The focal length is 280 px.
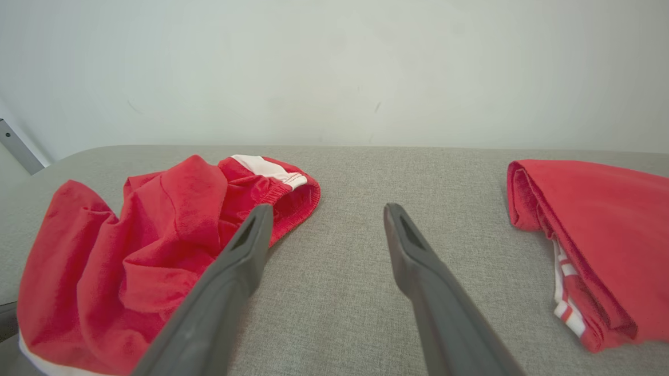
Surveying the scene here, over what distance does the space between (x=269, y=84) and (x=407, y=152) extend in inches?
11.75

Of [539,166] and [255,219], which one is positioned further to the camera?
[539,166]

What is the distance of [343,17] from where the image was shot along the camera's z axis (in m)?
0.41

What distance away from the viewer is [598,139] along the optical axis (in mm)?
428

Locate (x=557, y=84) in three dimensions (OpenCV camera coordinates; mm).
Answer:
(326, -152, 397)

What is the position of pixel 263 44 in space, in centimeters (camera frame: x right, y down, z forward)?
(-12.0, -24.2, 46.8)

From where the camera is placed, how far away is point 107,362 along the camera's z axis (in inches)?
5.91

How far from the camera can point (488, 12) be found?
364mm

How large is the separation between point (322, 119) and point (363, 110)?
0.268 ft

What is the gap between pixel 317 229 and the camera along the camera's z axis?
0.834 ft

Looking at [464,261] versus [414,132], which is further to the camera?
[414,132]

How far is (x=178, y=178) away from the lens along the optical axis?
203 mm

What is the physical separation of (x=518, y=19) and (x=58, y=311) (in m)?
0.55

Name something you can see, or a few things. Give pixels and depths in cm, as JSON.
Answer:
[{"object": "pale wall", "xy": [337, 62], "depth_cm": 45.6}]

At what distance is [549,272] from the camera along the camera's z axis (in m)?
0.20

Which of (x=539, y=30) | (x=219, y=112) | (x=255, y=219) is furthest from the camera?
(x=219, y=112)

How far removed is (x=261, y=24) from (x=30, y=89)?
0.70m

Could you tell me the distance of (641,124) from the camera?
1.305 ft
